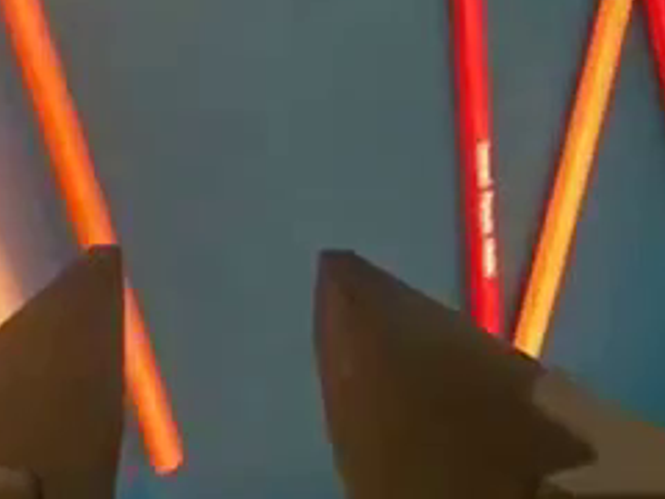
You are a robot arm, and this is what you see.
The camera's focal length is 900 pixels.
The spot at (577,109) has a depth from the camera of 0.247 m.
Comparing how far the spot at (530,419) and the spot at (405,109) are from the camera, the farther is the spot at (405,109).
From the viewpoint of this photo, the spot at (353,295) is 0.096 m away.
The spot at (223,447) sits 0.246 m from the camera.
The distance from the camera to the spot at (31,112) is 0.213 m.
The spot at (289,31) has a depth from the camera of 0.227 m.
